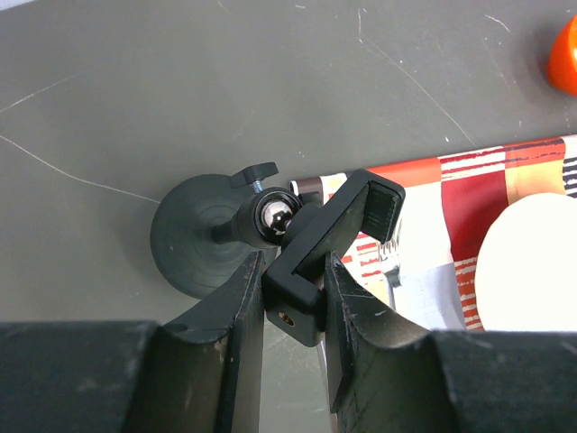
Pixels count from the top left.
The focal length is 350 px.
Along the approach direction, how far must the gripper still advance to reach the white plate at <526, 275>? 13.8cm.
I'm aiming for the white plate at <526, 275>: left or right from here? The answer is right.
